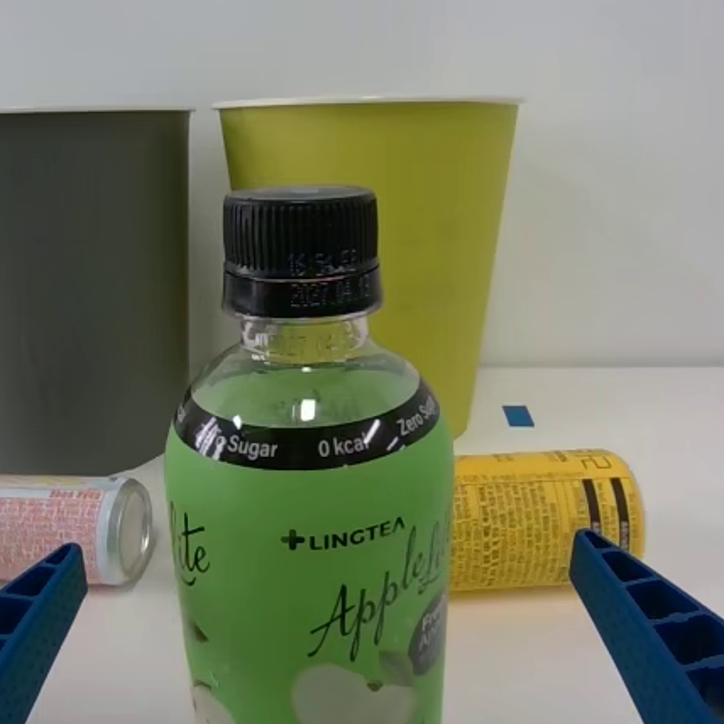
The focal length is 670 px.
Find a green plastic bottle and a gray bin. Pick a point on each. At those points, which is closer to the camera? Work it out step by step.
Green plastic bottle: pixel (310, 499), depth: about 11.7 cm
Gray bin: pixel (56, 288), depth: about 37.4 cm
Comparison: 11.7 < 37.4
Answer: green plastic bottle
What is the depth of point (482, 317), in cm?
46.2
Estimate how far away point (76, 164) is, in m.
0.350
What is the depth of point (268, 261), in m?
0.118
